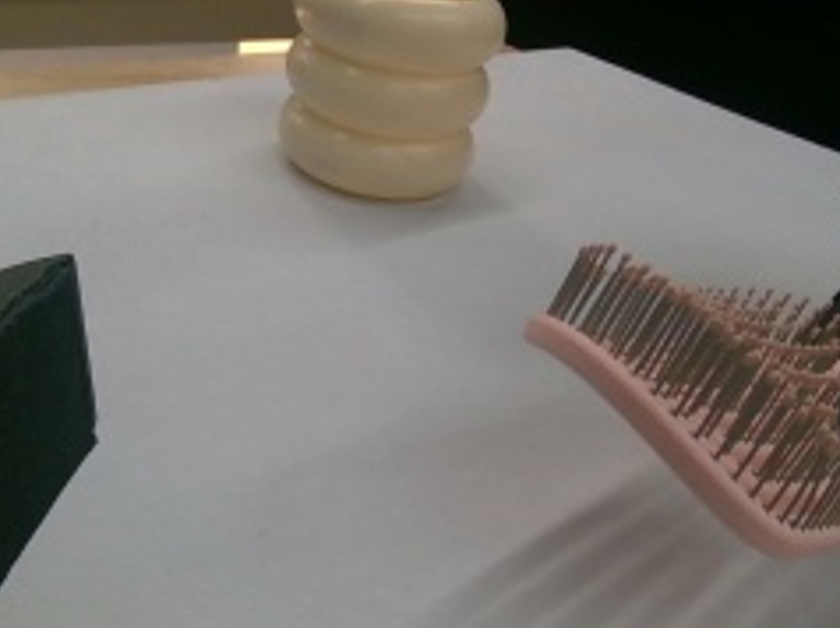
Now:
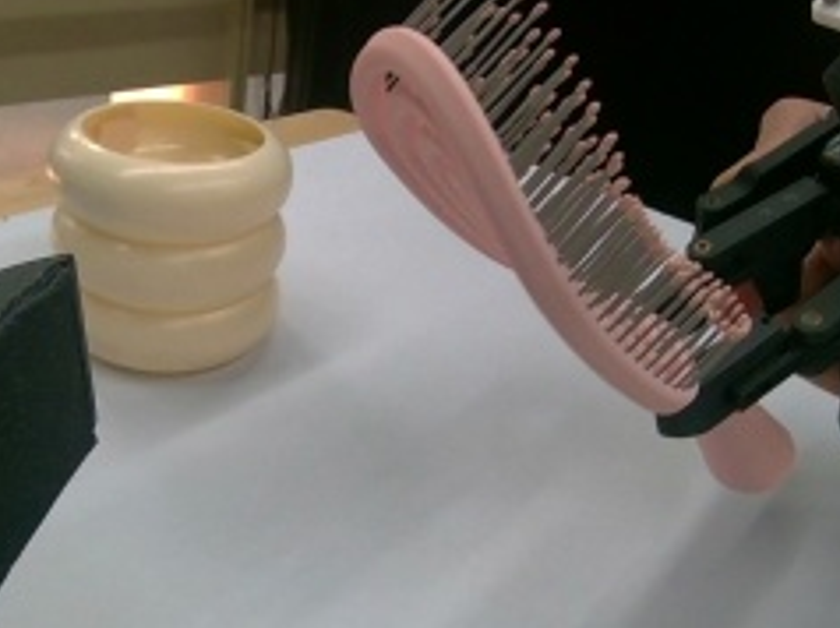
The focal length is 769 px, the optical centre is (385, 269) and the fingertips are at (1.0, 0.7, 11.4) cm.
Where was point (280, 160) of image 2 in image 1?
[496, 12]
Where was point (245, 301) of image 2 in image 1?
[445, 142]
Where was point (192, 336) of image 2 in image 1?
[397, 166]
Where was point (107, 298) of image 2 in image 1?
[331, 119]
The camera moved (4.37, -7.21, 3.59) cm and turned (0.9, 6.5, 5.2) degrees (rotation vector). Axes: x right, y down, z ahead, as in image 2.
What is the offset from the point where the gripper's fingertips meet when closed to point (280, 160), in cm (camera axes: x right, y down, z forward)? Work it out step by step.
In image 1: (496, 12)
Lens distortion: small
Corrected for the turn = (496, 12) rotated by (-0.9, -6.5, -5.2) degrees = (385, 22)
Shift in y = 22 - 160 = -138 px
Pixels from centre = 22 - 269 = -247 px
Depth = (focal length × move down - pixels from centre × move ahead) / shift = (769 × (-7.21) - (-247) × 3.59) / (-138) = (-5544.49 - (-886.73)) / (-138) = -4657.76 / (-138) = 33.8 cm
Right of the camera = (x - centre x) × depth / focal length = (280 - 385) × 33.8 / 769 = -4.6 cm
Down from the camera = (y - centre y) × depth / focal length = (160 - 269) × 33.8 / 769 = -4.8 cm
From the fingertips = (right, down, depth) - fingertips = (-4.6, -4.8, 33.8) - (1.0, 0.7, 11.4) = (-5.6, -5.5, 22.4) cm
Is that point where the fingertips would close? no
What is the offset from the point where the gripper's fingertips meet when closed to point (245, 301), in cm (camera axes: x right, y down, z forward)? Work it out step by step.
In image 1: (445, 142)
Lens distortion: small
Corrected for the turn = (445, 142) rotated by (-0.9, -6.5, -5.2) degrees = (347, 154)
Shift in y = 154 - 301 = -147 px
Pixels from centre = 154 - 269 = -115 px
Depth = (focal length × move down - pixels from centre × move ahead) / shift = (769 × (-7.21) - (-115) × 3.59) / (-147) = (-5544.49 - (-412.85)) / (-147) = -5131.64 / (-147) = 34.9 cm
Right of the camera = (x - centre x) × depth / focal length = (245 - 385) × 34.9 / 769 = -6.4 cm
Down from the camera = (y - centre y) × depth / focal length = (301 - 269) × 34.9 / 769 = 1.5 cm
From the fingertips = (right, down, depth) - fingertips = (-6.4, 1.5, 34.9) - (1.0, 0.7, 11.4) = (-7.4, 0.8, 23.5) cm
Is that point where the fingertips would close? no
